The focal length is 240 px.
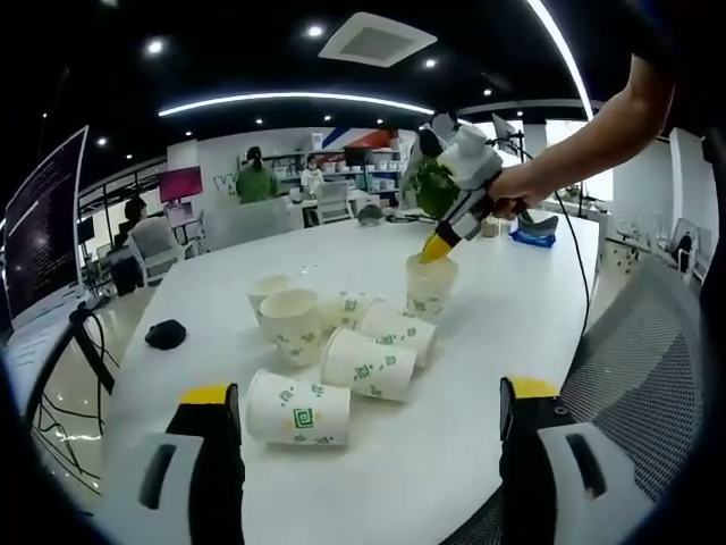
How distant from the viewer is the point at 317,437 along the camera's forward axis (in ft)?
0.51

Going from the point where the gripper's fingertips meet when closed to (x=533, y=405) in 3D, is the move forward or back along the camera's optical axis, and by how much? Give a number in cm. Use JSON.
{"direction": "back", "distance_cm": 6.0}

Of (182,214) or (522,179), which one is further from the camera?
(182,214)

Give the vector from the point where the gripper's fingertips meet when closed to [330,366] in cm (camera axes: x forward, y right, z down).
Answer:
(9.4, -3.4, 4.1)

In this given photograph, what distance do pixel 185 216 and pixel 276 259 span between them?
8.165 ft

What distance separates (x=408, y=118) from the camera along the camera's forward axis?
546.2cm

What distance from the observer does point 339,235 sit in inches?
39.30

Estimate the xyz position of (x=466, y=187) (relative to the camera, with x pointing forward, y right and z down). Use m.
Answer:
(0.295, 0.134, -0.115)

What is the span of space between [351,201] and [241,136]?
10.528 feet

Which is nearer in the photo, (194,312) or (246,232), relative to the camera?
(194,312)

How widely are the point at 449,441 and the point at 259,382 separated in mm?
180

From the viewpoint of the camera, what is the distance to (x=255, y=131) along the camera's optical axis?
4.22 meters

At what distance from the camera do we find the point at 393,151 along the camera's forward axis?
6.02m

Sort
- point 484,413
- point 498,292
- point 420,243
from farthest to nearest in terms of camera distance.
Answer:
1. point 420,243
2. point 498,292
3. point 484,413

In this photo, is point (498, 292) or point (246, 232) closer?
point (498, 292)

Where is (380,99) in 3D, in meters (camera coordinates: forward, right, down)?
(3.778, 0.229, -3.329)

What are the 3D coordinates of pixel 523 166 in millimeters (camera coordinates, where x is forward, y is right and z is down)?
(248, 206, -140)

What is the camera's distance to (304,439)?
155 mm

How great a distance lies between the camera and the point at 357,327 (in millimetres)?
279

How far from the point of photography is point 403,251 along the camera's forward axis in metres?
0.71

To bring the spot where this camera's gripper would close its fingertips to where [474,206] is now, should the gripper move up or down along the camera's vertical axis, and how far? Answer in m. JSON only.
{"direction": "up", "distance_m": 0.134}

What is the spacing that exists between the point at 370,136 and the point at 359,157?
8.046ft

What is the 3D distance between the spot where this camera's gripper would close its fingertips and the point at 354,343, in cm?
10.9

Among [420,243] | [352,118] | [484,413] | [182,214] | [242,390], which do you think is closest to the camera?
[484,413]

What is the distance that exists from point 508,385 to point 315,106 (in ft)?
18.06

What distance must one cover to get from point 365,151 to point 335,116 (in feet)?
6.14

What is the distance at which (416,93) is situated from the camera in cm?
373.2
